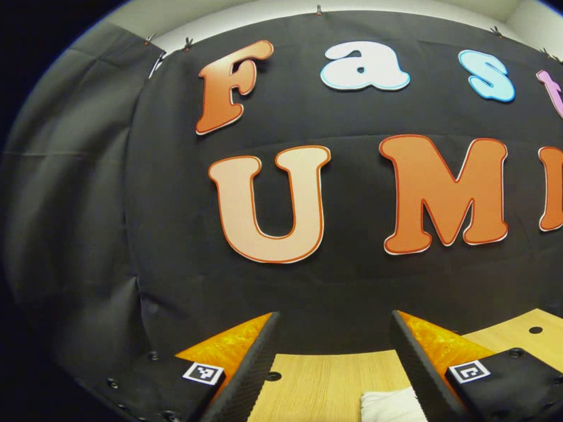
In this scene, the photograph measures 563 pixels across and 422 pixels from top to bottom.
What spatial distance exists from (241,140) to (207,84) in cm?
24.3

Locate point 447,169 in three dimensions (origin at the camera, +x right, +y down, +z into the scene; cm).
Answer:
(34.6, -10.7, 38.2)

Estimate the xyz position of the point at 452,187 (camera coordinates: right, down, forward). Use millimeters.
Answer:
(359, -61, 382)

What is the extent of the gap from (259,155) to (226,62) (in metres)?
0.345

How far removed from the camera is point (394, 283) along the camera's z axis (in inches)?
17.24

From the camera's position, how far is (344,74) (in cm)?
41.3

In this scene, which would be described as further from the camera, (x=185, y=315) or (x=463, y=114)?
(x=185, y=315)

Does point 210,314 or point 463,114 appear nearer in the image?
point 463,114

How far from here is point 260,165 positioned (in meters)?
0.476

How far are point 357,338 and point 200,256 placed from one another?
46.2 cm

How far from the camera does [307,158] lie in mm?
448

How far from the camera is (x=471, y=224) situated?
386mm

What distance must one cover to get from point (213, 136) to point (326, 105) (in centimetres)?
26.6

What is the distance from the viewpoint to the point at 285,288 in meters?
0.495

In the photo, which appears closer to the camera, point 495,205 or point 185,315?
point 495,205

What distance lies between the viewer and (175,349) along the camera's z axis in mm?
583

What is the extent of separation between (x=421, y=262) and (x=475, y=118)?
429mm

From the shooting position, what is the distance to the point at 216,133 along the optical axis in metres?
0.494

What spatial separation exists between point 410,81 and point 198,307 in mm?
851

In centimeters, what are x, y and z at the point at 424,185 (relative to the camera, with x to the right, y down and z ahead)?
(28.9, -6.4, 39.5)

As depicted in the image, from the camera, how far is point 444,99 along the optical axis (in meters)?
0.368
